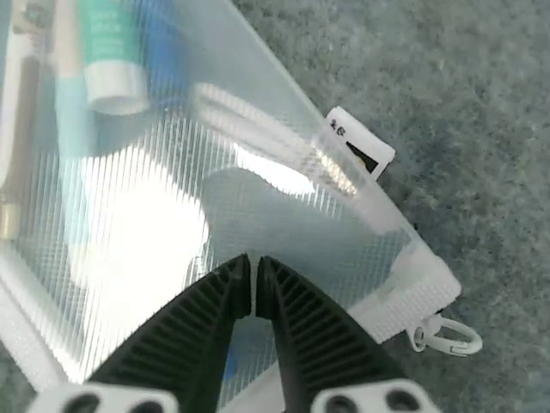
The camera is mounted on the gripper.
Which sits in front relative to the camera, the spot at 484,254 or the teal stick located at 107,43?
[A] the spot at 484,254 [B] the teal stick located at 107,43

B

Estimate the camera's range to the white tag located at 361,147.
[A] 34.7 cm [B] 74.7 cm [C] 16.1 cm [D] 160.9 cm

C

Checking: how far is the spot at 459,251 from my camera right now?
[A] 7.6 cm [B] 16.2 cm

B

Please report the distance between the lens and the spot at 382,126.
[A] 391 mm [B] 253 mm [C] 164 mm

C

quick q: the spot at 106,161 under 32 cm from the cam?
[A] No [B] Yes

B

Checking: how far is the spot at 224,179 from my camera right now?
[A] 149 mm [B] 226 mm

A

